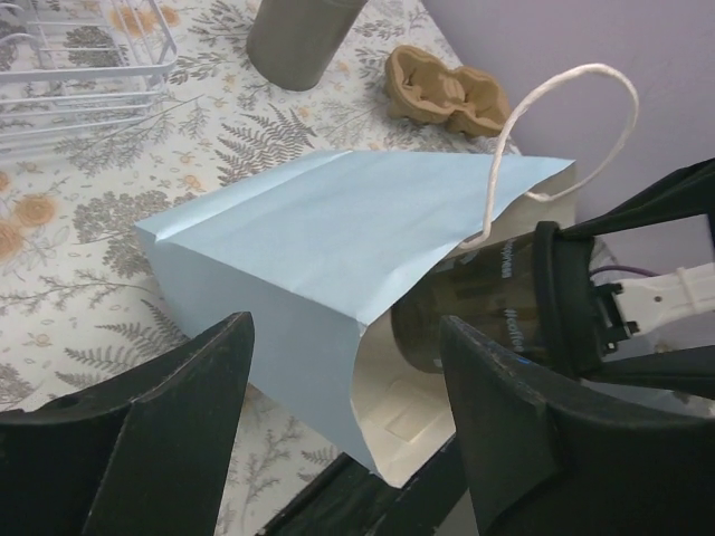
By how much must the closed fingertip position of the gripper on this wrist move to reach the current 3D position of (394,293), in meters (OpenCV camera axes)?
(0.021, -0.009, 0.041)

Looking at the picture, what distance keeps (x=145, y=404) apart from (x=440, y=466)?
0.487m

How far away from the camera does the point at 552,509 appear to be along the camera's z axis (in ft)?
0.227

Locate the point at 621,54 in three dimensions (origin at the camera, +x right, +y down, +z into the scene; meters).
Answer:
(0.401, -0.320, 0.635)

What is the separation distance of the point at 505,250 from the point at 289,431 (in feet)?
0.965

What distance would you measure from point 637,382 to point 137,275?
39.3cm

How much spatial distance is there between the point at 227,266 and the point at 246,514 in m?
0.259

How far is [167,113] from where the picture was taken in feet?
1.547

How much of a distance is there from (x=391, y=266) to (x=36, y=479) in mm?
168

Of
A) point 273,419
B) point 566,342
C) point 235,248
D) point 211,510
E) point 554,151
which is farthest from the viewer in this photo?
point 554,151

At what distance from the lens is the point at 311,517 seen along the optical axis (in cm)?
41.4

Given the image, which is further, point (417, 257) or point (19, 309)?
point (19, 309)

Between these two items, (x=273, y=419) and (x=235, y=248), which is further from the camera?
(x=273, y=419)

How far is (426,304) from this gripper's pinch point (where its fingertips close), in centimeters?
11.7

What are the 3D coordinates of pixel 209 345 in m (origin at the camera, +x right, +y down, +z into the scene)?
(-0.035, 0.018, 0.109)

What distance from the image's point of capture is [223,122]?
502 mm

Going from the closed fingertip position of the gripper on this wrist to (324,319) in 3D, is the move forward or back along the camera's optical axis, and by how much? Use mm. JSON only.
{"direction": "forward", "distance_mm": 46}

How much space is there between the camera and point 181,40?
509mm

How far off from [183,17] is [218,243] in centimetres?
39.1

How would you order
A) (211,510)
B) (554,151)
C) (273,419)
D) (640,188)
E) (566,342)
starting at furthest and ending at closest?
(554,151), (640,188), (273,419), (566,342), (211,510)

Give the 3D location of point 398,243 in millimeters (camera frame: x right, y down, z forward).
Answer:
(26, -14, 227)

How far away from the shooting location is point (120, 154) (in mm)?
434

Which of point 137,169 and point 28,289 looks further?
point 137,169

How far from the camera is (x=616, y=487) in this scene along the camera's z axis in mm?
55

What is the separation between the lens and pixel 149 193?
43.6cm

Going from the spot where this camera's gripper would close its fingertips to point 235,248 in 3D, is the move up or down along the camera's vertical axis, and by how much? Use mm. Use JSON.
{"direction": "up", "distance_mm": 32}

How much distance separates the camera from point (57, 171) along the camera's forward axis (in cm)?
40.2
